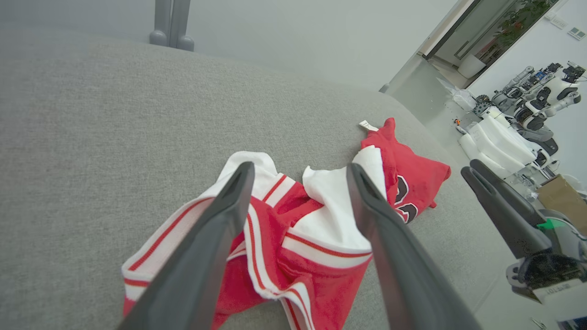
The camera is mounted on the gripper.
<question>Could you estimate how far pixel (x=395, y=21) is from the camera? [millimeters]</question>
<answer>828 millimeters.</answer>
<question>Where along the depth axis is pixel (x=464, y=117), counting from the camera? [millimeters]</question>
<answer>2495 millimeters.</answer>
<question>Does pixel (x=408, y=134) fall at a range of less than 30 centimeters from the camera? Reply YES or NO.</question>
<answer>NO.</answer>
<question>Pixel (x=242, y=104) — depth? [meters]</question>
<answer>0.297 meters.</answer>
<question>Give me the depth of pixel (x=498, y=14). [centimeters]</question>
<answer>353.2 centimeters.</answer>
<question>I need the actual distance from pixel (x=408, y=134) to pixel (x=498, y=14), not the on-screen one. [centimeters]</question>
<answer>495.9 centimeters.</answer>
